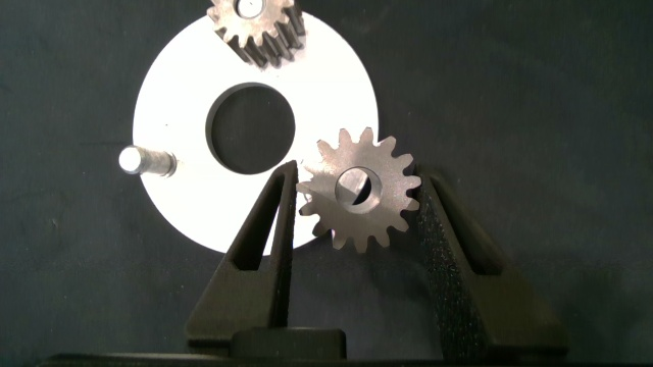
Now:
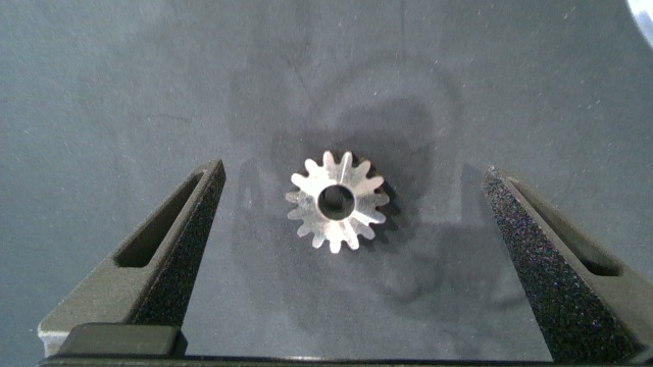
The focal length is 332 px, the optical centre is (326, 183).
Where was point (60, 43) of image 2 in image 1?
out of view
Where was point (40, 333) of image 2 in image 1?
on the gripper
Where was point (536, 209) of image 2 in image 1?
on the gripper
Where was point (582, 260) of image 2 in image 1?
on the gripper
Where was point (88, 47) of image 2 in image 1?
out of view
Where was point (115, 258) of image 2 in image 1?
on the gripper
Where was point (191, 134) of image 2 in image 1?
out of view
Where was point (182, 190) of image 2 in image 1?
on the gripper
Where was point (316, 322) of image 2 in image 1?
out of view
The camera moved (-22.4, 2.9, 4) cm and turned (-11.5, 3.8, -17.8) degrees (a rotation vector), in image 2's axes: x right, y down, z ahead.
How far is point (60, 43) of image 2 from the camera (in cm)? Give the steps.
Same point in image 1: out of view, so can't triangulate
Depth ≈ 15.7 cm
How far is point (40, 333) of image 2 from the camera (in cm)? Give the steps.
Same point in image 1: it moves with the camera, so can't triangulate
Depth ≈ 6.2 cm
